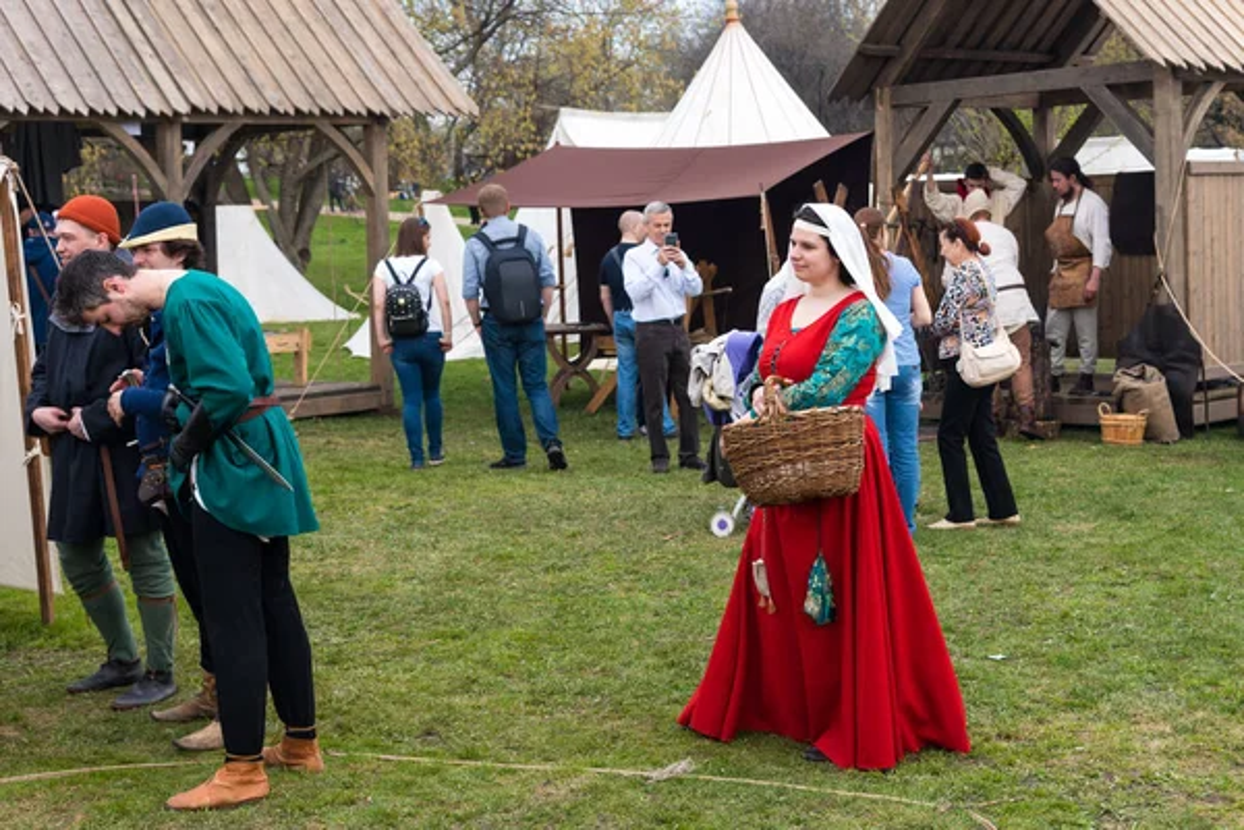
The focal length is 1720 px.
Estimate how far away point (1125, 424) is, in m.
11.46
